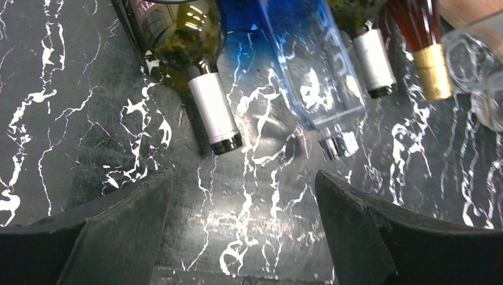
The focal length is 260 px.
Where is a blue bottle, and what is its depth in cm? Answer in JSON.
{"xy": [299, 27], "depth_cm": 30.1}
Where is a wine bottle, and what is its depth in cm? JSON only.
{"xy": [416, 15], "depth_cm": 29.0}
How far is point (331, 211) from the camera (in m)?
0.122
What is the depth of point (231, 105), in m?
0.283
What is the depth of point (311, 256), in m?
0.305
